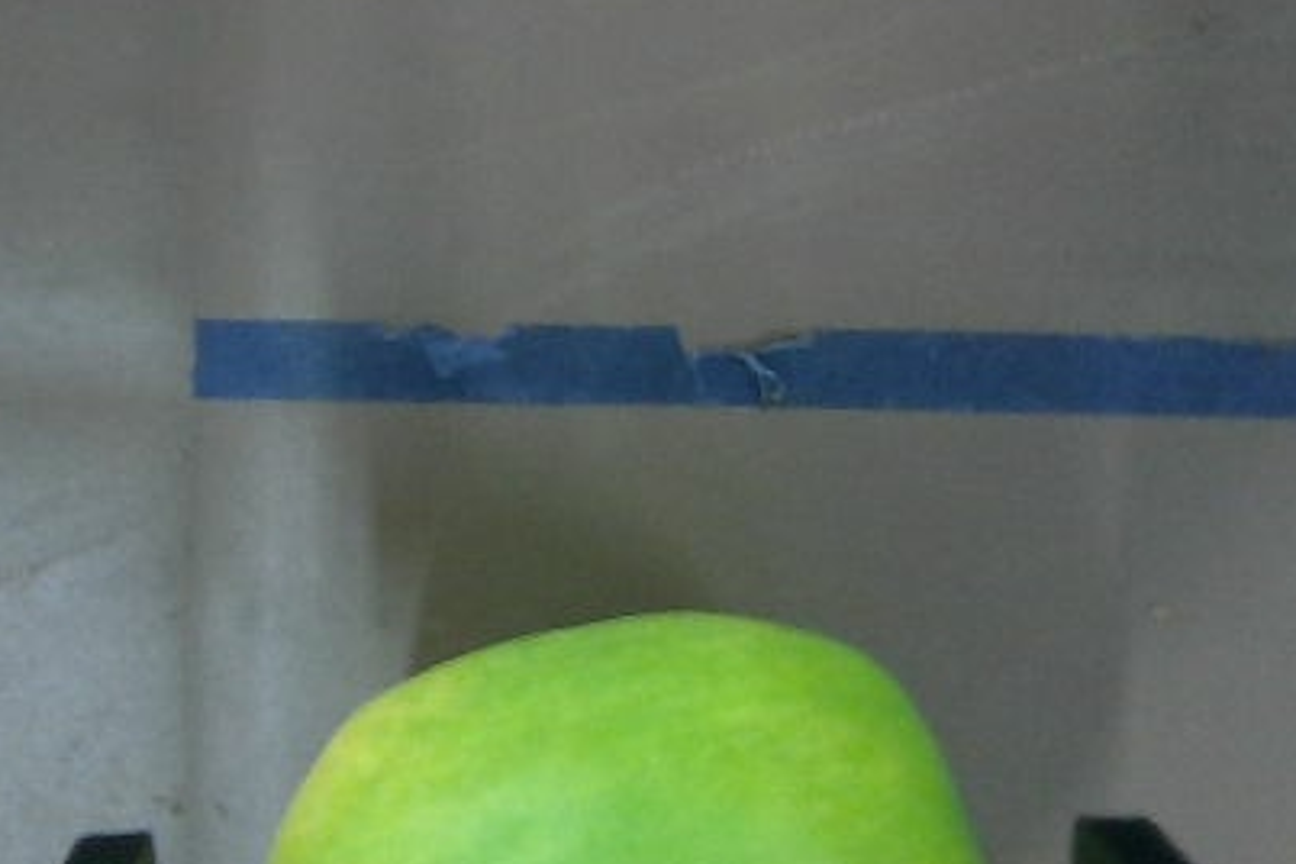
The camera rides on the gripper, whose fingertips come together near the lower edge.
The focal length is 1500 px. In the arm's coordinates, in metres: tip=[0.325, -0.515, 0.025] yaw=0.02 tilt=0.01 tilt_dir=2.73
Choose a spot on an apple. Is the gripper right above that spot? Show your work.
Apple: at (649, 852)
Spot straight below the gripper: (605, 861)
Error right in the picture ≈ 0.004 m
Error up in the picture ≈ 0.005 m
Picture right, in the arm's axes = (cos(yaw), sin(yaw)) = (cos(0.02), sin(0.02)) = (1.000, 0.020)
Picture up, in the arm's axes = (-sin(yaw), cos(yaw)) = (-0.020, 1.000)
Move = error right × picture right + error up × picture up = 0.004 × (1.000, 0.020) + 0.005 × (-0.020, 1.000) = (0.004, 0.005) m
New position = tip + move = (0.325, -0.515) + (0.004, 0.005) = (0.329, -0.510) m
Distance to move = √(0.004² + 0.005²) = 0.006 m
Lined up (within 0.02 m)? 0.006 < 0.02, so yes
